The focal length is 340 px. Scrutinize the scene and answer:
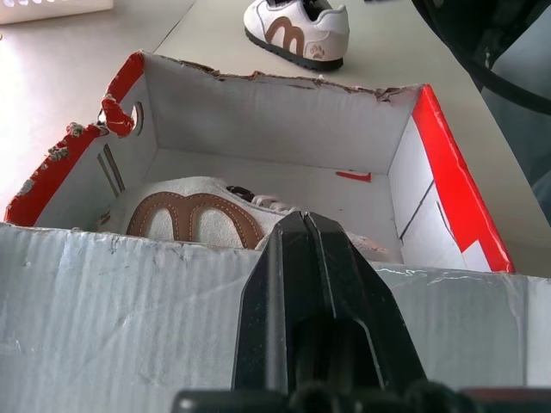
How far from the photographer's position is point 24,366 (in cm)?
9.5

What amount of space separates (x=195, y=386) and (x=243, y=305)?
0.124ft

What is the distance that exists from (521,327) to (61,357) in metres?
0.135

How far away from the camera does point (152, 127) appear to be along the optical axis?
0.235m

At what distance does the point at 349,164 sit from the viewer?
24.4cm

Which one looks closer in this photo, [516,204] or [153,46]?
[516,204]

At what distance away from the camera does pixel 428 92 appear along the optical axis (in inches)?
7.73

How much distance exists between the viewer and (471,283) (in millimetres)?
103

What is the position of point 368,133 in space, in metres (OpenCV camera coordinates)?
(0.062, -0.049, 0.226)

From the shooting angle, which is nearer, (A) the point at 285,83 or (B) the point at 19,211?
(B) the point at 19,211

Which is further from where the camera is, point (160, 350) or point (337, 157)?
point (337, 157)

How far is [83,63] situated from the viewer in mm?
334

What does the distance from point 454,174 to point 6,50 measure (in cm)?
42.1

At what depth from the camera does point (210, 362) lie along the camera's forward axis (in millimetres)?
94

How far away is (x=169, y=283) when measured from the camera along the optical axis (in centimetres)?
9.8

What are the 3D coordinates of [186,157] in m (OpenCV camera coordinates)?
(-0.065, -0.036, 0.246)

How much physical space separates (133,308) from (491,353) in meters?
0.106
